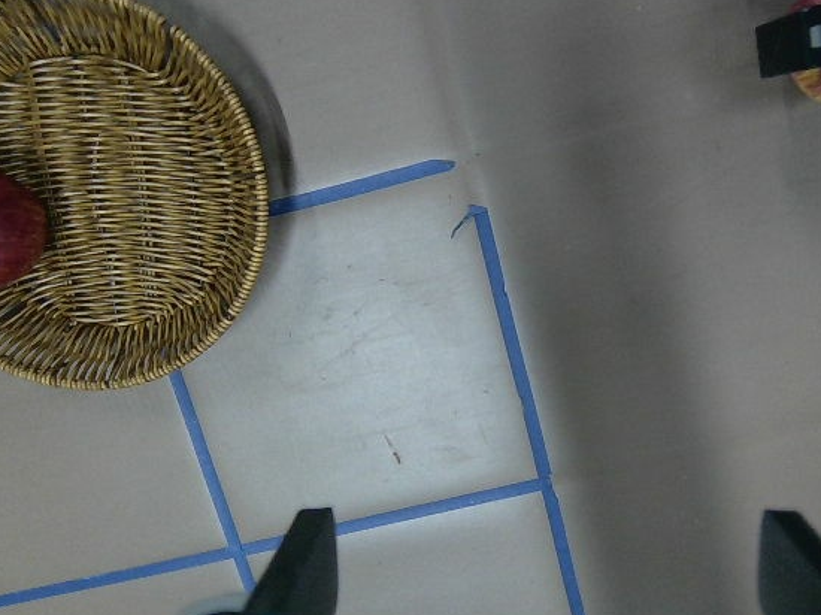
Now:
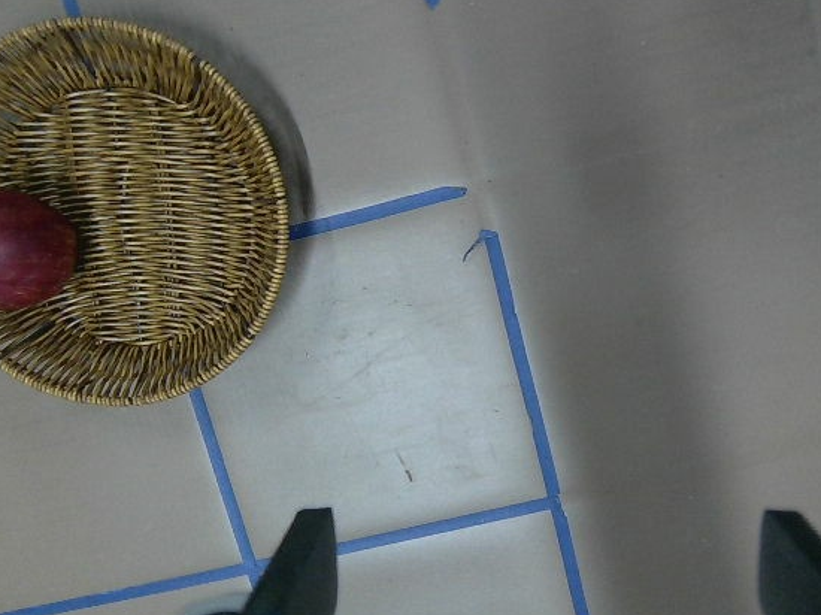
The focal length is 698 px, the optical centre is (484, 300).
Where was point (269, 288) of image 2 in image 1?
[249, 267]
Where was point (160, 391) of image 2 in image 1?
[138, 374]
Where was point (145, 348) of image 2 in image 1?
[122, 329]
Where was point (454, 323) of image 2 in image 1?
[442, 301]
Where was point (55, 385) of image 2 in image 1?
[28, 369]
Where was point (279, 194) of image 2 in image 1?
[258, 169]
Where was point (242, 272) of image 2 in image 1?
[221, 250]
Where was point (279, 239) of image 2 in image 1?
[259, 216]
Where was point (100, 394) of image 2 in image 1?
[75, 378]
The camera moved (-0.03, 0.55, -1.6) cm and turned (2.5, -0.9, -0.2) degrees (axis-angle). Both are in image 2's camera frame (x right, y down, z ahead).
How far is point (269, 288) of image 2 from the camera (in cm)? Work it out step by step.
Match in image 1: (249, 267)
Lens distortion: small
With the camera's turn undone = (249, 267) rotated by (-2.5, 0.9, 0.2) degrees = (261, 297)
Shift in y = 297 - 288 = 9 px, too small to triangulate
Depth: about 45.3 cm
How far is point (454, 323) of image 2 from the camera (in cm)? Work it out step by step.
Match in image 1: (442, 301)
Lens distortion: small
With the camera's turn undone = (442, 301) rotated by (-2.5, 0.9, 0.2) degrees = (453, 331)
Shift in y = 331 - 323 = 8 px, too small to triangulate
Depth: about 49.1 cm
